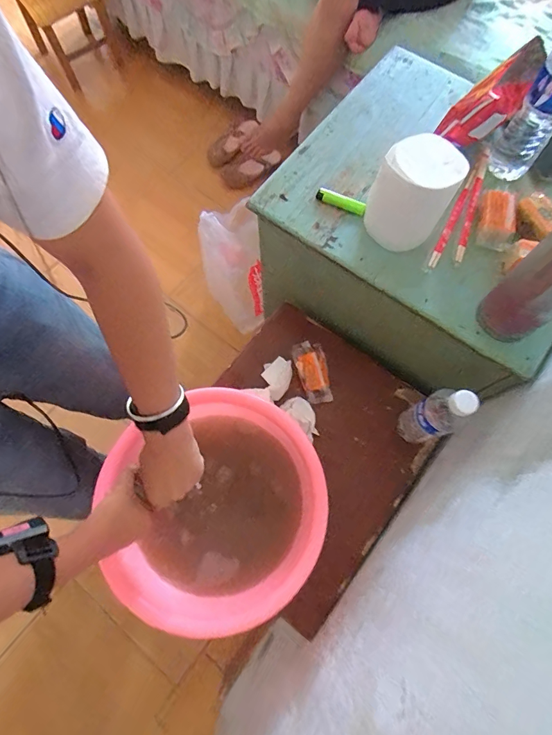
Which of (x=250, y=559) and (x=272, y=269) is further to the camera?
(x=272, y=269)

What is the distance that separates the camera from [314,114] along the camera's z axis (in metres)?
1.352

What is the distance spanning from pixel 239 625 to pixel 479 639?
0.328 m

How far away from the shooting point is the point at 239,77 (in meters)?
1.439

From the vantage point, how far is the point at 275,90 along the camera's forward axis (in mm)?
1377

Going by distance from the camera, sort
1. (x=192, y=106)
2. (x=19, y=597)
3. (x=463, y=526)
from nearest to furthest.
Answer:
(x=19, y=597) → (x=463, y=526) → (x=192, y=106)

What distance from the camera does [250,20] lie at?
125.6 centimetres

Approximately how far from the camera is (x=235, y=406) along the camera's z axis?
2.089 feet

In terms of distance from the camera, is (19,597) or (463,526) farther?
(463,526)

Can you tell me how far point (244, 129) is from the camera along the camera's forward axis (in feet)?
4.872

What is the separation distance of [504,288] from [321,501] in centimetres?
37.9

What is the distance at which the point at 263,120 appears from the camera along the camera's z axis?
4.894 ft

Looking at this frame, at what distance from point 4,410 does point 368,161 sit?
0.682 m

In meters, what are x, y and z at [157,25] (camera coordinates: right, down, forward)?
(-0.461, -1.332, 1.530)

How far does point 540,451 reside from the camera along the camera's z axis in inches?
15.94

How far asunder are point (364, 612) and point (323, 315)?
49.2 cm

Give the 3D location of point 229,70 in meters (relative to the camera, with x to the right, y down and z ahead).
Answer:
(-0.172, -1.094, 1.450)

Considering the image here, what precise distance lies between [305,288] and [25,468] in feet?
1.766

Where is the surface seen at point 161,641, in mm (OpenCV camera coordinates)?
(-301, 720, 1034)

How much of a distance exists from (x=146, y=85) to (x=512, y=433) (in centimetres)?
196.4

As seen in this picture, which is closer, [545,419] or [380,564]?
[545,419]

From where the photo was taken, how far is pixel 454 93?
0.697 metres

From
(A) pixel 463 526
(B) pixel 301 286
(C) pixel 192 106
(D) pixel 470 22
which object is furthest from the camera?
(C) pixel 192 106
